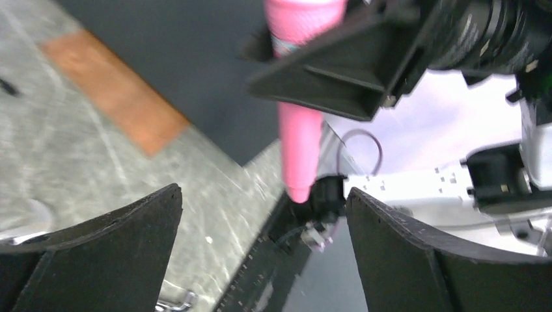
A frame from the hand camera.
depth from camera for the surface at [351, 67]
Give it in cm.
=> 15.8 centimeters
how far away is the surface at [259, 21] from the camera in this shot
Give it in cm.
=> 40.5 centimeters
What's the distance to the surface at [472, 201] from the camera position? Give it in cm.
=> 41.6 centimeters
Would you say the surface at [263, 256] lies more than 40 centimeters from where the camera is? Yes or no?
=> Yes
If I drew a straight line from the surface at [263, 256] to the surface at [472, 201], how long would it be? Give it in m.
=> 0.361 meters
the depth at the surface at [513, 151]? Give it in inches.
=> 15.9 inches
